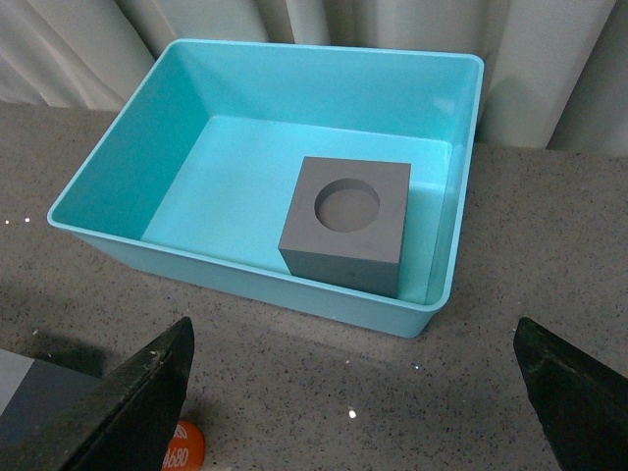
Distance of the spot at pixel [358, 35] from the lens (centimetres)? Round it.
39cm.
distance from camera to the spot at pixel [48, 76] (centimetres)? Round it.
52cm.
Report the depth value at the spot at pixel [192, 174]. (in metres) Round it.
0.45m.
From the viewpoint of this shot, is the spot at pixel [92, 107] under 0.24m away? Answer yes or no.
No.
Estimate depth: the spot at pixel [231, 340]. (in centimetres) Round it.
35cm.
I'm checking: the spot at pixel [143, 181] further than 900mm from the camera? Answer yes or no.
No.
